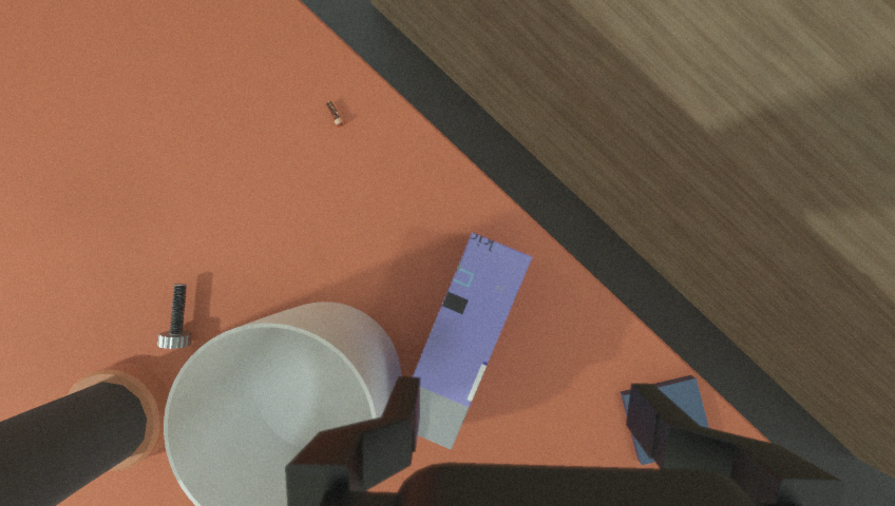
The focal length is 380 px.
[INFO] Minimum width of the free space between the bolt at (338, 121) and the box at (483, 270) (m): 0.15
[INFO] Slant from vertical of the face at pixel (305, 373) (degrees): 90
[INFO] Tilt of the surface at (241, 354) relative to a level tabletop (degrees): 89
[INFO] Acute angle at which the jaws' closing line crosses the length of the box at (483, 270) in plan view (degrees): 69
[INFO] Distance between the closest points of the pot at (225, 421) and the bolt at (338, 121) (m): 0.15
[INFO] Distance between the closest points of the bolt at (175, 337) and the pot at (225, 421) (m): 0.05
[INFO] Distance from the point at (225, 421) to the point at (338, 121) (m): 0.26
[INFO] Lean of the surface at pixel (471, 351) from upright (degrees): 90
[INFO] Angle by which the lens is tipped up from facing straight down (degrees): 3
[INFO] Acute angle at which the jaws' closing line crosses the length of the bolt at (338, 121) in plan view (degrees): 59
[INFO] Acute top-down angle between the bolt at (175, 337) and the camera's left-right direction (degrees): 84
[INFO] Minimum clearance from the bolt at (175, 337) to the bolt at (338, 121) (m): 0.19
